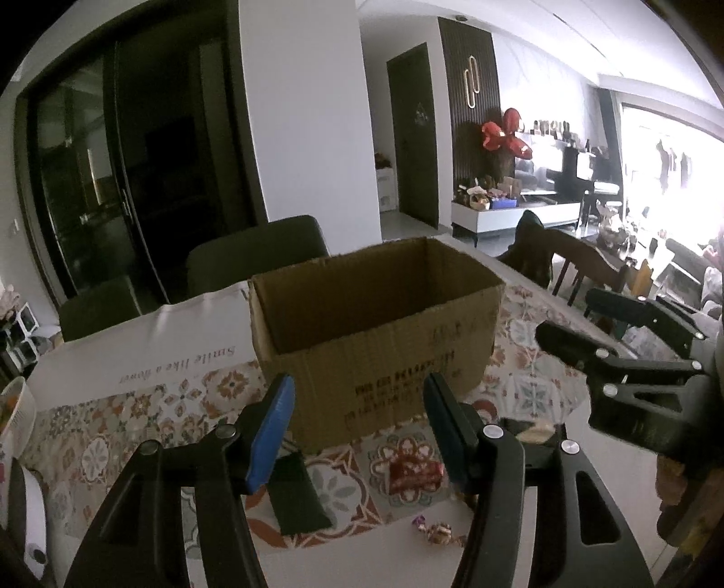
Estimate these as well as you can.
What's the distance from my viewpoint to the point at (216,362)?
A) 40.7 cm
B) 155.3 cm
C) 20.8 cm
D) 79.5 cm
A
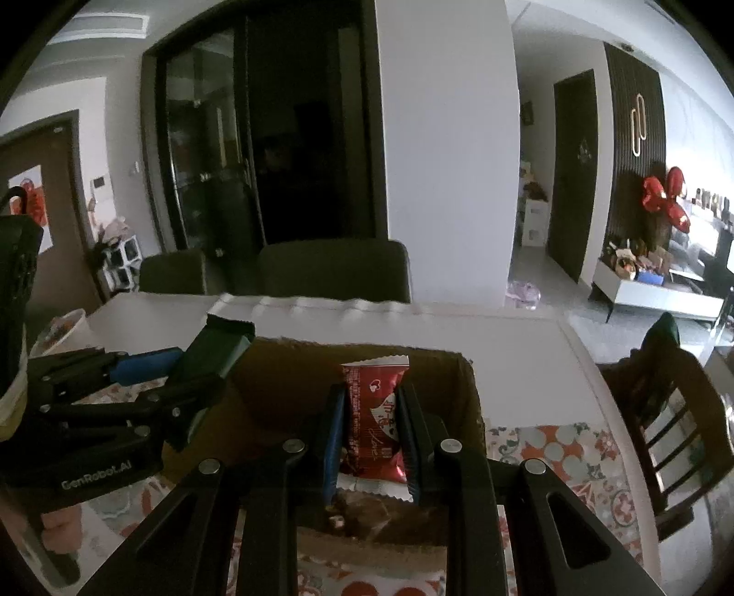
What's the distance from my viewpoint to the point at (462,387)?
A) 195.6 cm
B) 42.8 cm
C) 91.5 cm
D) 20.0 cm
D
